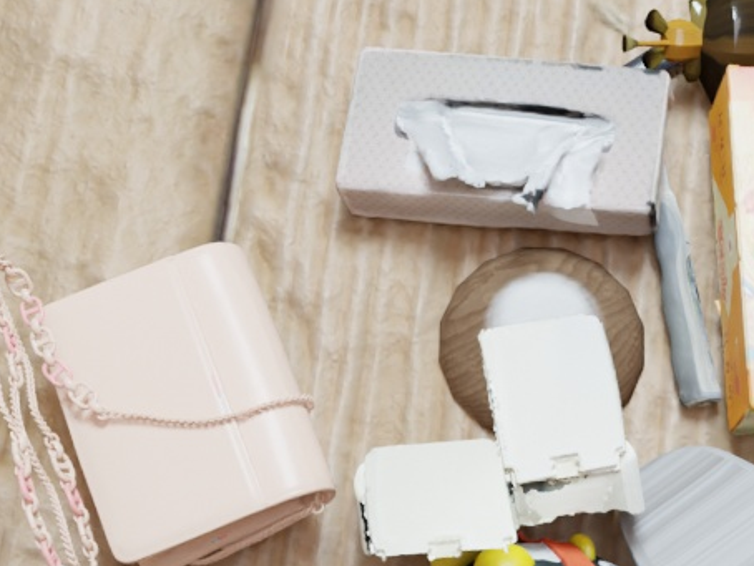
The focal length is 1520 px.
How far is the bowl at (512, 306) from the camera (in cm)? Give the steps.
Opposite edges: (438, 345), (645, 345)
Actual size ≈ 11.5 cm
Size in the image = 645 − 438 = 207 px
Depth = focal length × actual size / size in the image = 1520 × 11.5 / 207 = 84.4 cm
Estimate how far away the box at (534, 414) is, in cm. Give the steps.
Opposite edges: (353, 485), (623, 417)
Actual size ≈ 13.4 cm
Size in the image = √((623 − 353)² + (485 − 417)²) = 278 px
Depth = focal length × actual size / size in the image = 1520 × 13.4 / 278 = 73.3 cm
